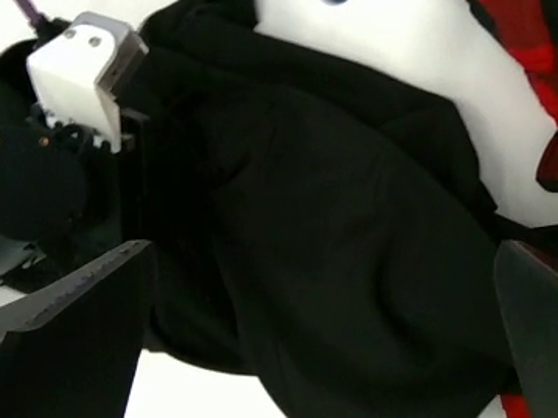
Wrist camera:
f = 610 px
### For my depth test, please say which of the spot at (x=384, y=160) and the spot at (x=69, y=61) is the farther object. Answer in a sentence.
Measured from the camera, the farther of the spot at (x=384, y=160) and the spot at (x=69, y=61) is the spot at (x=384, y=160).

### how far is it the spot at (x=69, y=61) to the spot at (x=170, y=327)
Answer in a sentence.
Measured in 3D, the distance from the spot at (x=69, y=61) to the spot at (x=170, y=327) is 20.3 cm.

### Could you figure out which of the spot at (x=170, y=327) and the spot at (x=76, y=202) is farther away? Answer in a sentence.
Between the spot at (x=76, y=202) and the spot at (x=170, y=327), the one that lies farther from the camera is the spot at (x=170, y=327).

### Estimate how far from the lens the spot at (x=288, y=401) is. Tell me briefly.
The spot at (x=288, y=401) sits 41.8 cm from the camera.

